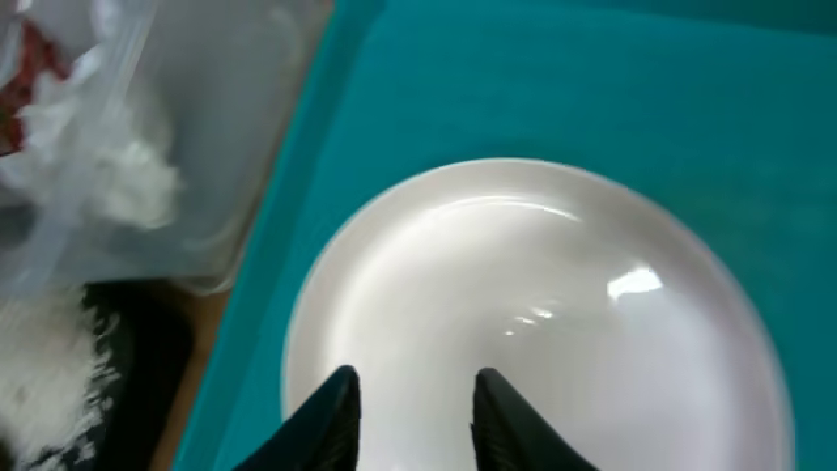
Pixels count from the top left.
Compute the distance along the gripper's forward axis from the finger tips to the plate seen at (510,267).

0.089 m

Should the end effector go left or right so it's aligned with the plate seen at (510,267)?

Right

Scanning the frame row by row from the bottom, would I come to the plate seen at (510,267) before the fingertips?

No

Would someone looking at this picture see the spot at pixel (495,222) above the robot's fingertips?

Yes

